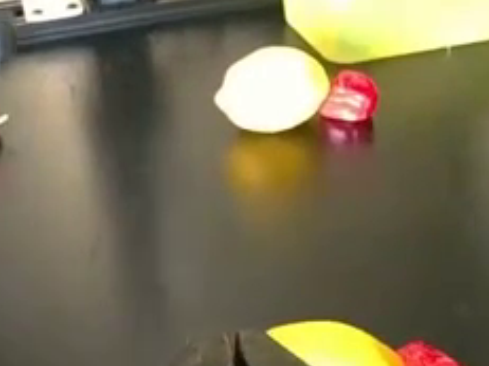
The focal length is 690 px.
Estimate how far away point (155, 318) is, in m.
0.323
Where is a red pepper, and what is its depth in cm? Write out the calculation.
Location: (350, 102)
Opposite edges: (342, 121), (364, 75)
Span in the image = sqrt((364 - 342)^2 + (121 - 75)^2) = 51 px
True span ≈ 3.2 cm
Depth = focal length * true span / span in the image = 690 * 3.2 / 51 = 43.3 cm
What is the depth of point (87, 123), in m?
0.476
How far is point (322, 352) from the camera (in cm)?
22.7
